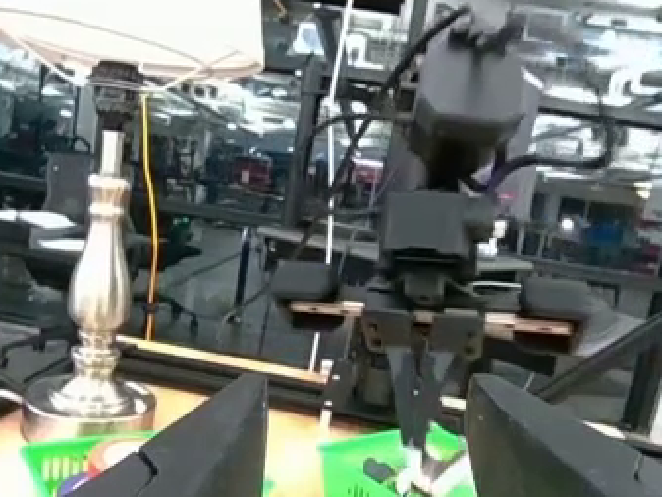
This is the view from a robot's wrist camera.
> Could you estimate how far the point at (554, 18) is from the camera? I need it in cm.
Maybe 357.2 centimetres.
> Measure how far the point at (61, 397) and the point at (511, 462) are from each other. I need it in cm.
Best guess: 57.9 centimetres.
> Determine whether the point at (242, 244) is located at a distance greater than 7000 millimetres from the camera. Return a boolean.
False
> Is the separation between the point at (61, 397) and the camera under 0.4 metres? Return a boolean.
False
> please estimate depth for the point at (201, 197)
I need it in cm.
354.4 centimetres from the camera.
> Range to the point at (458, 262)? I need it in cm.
I'd say 36.3 centimetres.
